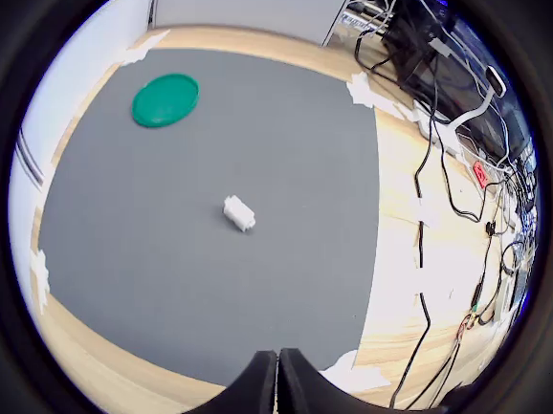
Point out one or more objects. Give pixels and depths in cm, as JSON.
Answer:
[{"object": "green lid", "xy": [165, 100], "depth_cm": 25.8}, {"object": "white terminal", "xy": [240, 214], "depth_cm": 21.4}]

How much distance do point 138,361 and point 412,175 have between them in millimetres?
374

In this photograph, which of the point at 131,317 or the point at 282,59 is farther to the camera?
the point at 282,59

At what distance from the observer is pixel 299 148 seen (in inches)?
10.65

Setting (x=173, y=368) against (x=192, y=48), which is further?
(x=192, y=48)

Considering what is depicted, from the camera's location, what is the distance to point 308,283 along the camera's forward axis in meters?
0.225

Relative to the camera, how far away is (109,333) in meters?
0.167

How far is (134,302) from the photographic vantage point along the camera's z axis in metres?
0.187

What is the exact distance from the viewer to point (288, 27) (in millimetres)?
337

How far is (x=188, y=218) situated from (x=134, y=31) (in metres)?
0.374

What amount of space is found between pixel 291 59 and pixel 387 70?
0.193m

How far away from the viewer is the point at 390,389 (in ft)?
0.647

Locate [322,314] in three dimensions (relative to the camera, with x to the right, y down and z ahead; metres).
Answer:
(0.041, 0.094, 0.218)

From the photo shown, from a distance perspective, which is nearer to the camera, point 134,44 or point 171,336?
point 171,336

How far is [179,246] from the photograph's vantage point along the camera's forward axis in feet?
0.700

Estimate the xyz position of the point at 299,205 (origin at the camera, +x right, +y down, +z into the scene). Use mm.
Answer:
(21, -2, 248)

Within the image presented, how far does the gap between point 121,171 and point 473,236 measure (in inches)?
18.86

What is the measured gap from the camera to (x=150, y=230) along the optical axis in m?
0.212
